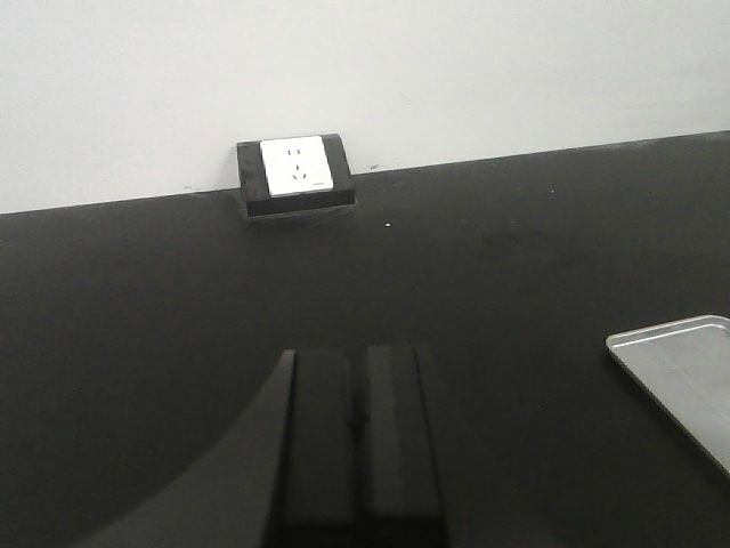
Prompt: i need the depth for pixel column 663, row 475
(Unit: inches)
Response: approximately 16.9 inches

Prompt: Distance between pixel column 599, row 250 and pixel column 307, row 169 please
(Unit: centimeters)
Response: approximately 38.5 centimeters

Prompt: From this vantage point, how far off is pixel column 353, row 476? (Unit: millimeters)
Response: approximately 83 millimeters

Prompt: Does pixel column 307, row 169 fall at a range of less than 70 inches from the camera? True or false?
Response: true

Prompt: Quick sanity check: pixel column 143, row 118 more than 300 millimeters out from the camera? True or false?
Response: true

